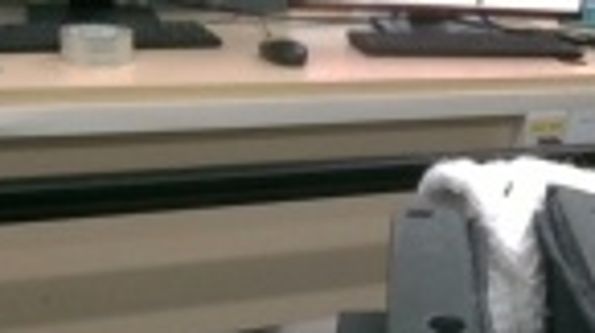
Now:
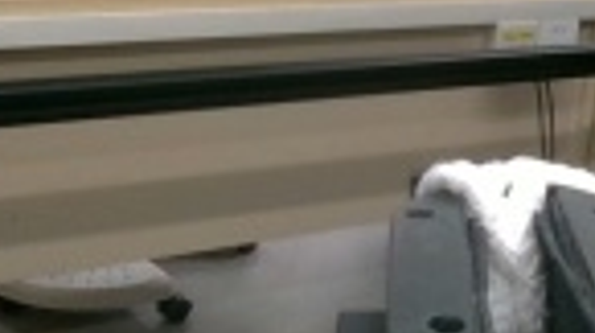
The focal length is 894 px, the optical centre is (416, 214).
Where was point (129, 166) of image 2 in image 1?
[161, 248]
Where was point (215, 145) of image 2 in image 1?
[246, 230]
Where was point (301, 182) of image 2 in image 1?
[329, 267]
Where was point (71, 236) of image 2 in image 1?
[101, 316]
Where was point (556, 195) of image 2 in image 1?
on the gripper
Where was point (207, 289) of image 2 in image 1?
out of view
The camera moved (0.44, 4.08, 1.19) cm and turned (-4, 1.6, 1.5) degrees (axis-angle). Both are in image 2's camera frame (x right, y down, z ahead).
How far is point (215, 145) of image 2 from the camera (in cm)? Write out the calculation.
In image 1: (246, 230)
Lens distortion: small
Corrected for the turn = (246, 230) rotated by (4, -1.6, -1.5) degrees = (219, 172)
Disparity in y = 172 - 145 = 27 px
Pixels from centre = 172 - 214 = -42 px
Depth = (focal length · move down - pixels from centre · move ahead) / disparity = (894 · 4.08 - (-42) · 1.19) / 27 = (3647.52 - (-49.98)) / 27 = 3697.5 / 27 = 136.9 cm
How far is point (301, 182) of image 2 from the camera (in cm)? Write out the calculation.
In image 1: (329, 267)
Lens distortion: small
Corrected for the turn = (329, 267) rotated by (4, -1.6, -1.5) degrees = (304, 207)
Disparity in y = 207 - 182 = 25 px
Pixels from centre = 207 - 214 = -7 px
Depth = (focal length · move down - pixels from centre · move ahead) / disparity = (894 · 4.08 - (-7) · 1.19) / 25 = (3647.52 - (-8.33)) / 25 = 3655.85 / 25 = 146.2 cm
